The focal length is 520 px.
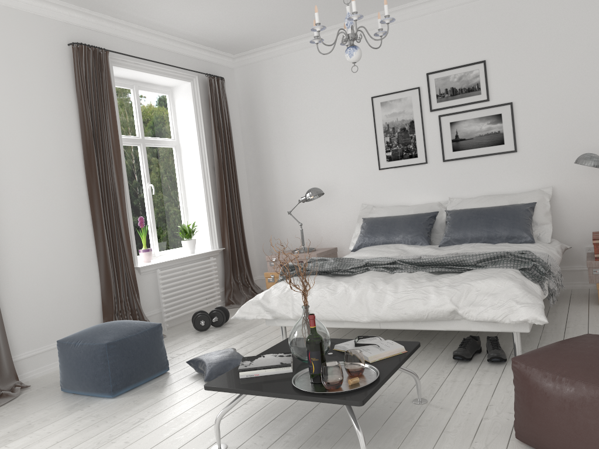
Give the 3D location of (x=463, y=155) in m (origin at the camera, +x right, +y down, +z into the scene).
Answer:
(1.68, -0.70, 5.32)

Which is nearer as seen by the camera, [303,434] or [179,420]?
[303,434]

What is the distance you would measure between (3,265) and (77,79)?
1.71 m

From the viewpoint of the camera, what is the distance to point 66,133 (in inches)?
174

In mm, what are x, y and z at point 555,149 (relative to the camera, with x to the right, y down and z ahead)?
(2422, -706, 4910)

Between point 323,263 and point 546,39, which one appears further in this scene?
point 546,39

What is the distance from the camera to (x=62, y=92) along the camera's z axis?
174 inches

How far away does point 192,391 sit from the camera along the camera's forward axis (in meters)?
3.29

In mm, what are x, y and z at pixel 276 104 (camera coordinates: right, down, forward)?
(-283, -1465, 6354)

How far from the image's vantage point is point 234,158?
6.29 m

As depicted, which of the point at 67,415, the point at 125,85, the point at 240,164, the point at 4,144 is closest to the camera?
the point at 67,415

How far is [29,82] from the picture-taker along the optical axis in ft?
13.7

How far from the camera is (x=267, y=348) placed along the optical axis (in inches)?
161

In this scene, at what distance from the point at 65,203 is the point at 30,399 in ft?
5.30

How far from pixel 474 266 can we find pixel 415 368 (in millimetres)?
813

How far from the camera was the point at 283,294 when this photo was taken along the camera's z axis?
383 centimetres

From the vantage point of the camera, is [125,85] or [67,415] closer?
[67,415]

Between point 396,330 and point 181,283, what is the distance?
2.42 m

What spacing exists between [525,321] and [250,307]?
1.92 m

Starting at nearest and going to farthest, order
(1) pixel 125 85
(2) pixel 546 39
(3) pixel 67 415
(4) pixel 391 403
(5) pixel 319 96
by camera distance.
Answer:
(4) pixel 391 403
(3) pixel 67 415
(2) pixel 546 39
(1) pixel 125 85
(5) pixel 319 96

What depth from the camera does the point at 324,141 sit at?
6.08 meters

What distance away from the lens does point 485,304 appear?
10.1 feet

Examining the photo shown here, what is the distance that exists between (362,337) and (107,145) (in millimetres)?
3123
